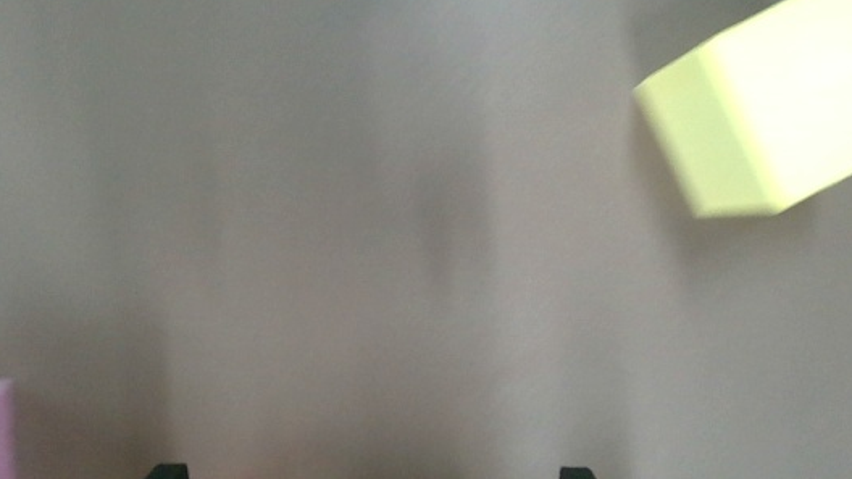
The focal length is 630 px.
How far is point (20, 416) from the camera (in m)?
0.270
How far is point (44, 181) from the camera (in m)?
0.265
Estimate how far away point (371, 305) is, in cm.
27.0
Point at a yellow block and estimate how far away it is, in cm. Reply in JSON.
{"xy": [804, 94], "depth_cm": 20.7}
